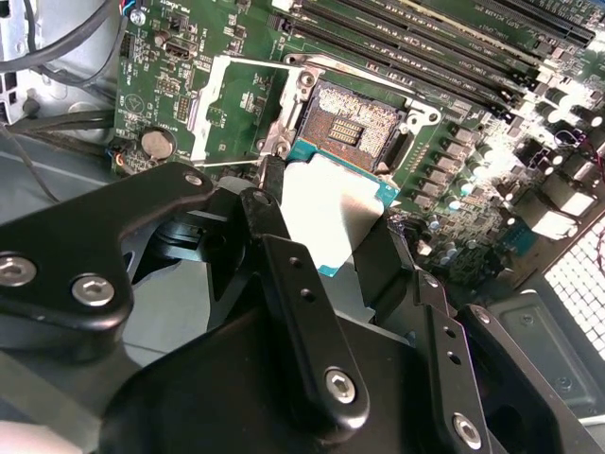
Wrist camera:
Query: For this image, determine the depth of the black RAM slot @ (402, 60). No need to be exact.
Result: 21 centimetres.
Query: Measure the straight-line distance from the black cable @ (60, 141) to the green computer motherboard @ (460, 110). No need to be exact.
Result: 27 centimetres.
